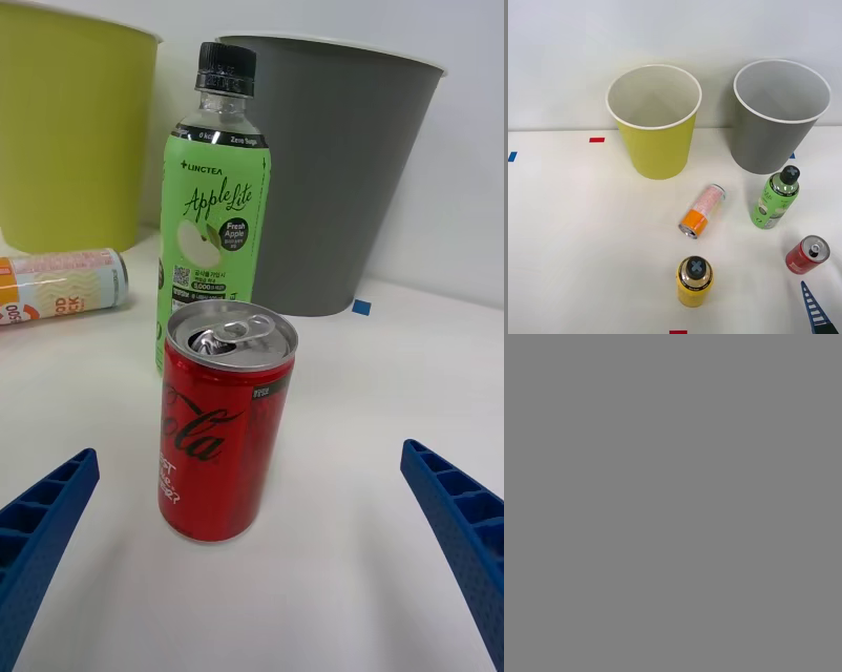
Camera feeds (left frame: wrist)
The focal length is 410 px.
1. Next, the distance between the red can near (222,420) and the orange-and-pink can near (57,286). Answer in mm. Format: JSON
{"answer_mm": 234}
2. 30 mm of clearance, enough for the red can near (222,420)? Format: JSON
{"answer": false}
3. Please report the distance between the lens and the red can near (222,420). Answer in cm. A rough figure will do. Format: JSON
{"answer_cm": 15}
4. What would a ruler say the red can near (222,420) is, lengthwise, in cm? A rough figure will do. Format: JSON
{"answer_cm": 11}
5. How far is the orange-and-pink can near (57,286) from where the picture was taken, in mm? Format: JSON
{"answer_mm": 325}
